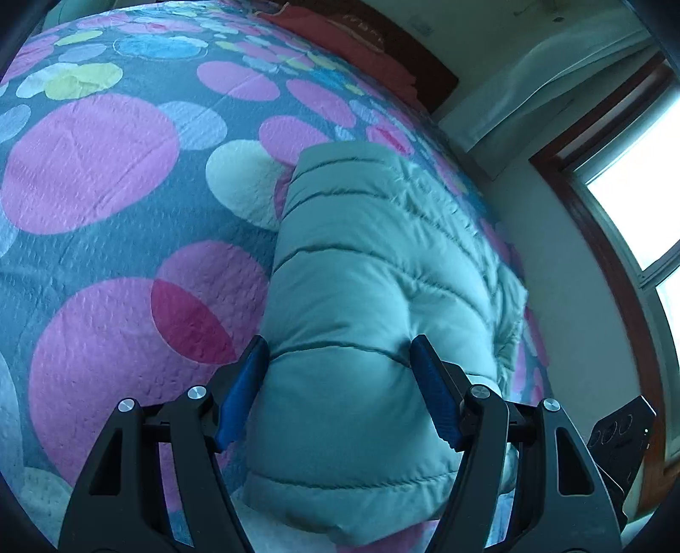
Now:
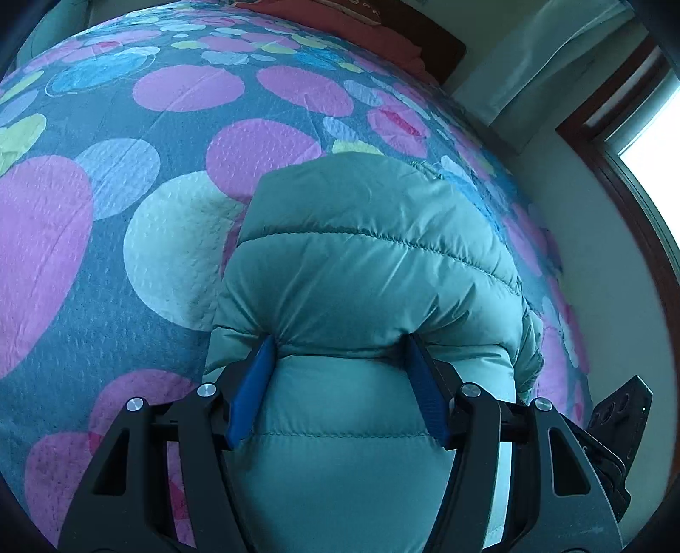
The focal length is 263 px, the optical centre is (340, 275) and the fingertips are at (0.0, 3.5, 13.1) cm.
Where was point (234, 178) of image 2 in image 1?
[278, 150]
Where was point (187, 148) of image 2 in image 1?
[245, 123]
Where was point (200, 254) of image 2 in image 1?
[259, 187]
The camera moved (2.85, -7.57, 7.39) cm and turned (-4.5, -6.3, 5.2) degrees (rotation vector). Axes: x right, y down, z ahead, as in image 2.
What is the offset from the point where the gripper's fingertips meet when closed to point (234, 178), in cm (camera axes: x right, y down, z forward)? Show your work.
Match in image 1: (278, 150)
Lens distortion: large, but it mostly cancels out here
With the camera's turn undone = (278, 150) rotated by (4.5, 6.3, -5.2) degrees = (294, 132)
Parallax in x = 294 - 234 = 60 px
Pixels from centre = 294 - 340 = -46 px
Depth = (focal length · move right - pixels from centre · move ahead) / parallax = (263 · 2.85 - (-46) · 7.39) / 60 = (749.55 - (-339.94)) / 60 = 1089.49 / 60 = 18.2 cm
Right of the camera ≈ -8.2 cm
Down from the camera ≈ -7.5 cm
From the fingertips = (right, down, depth) - fingertips = (-8.2, -7.5, 18.2) - (0.0, 3.5, 13.1) = (-8.2, -11.0, 5.1) cm
Between the fingers? no
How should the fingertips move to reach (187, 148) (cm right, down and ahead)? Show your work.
Match in image 1: (245, 123)
Lens distortion: too large to triangulate
Depth ≈ 16.8 cm
Right of the camera ≈ -12.3 cm
Down from the camera ≈ -10.2 cm
From the fingertips = (right, down, depth) - fingertips = (-12.3, -10.2, 16.8) - (0.0, 3.5, 13.1) = (-12.3, -13.7, 3.7) cm
Between the fingers? no
